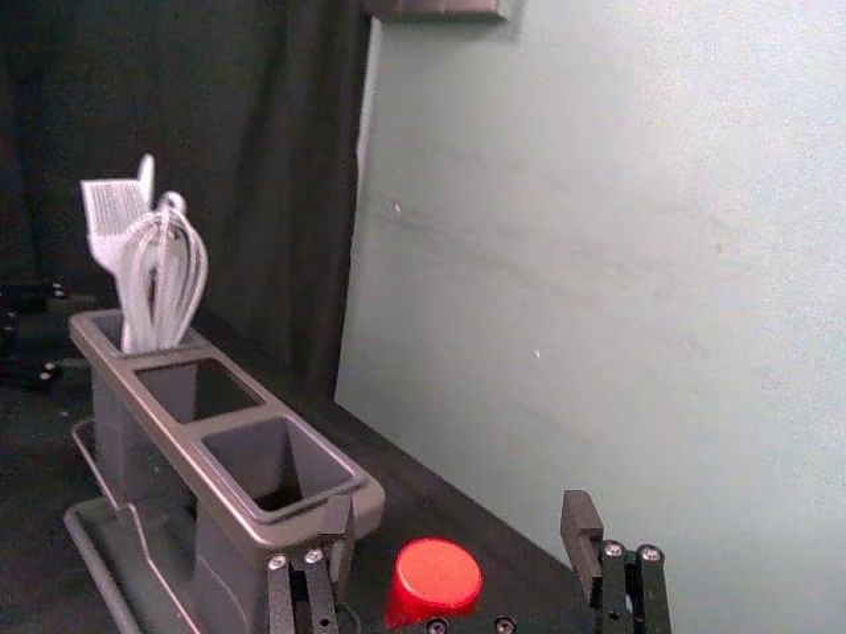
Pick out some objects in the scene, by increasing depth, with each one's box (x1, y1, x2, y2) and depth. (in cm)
red plastic cup: [386, 538, 484, 629]; 16.6 cm
gray utensil holder: [70, 310, 385, 634]; 23.6 cm

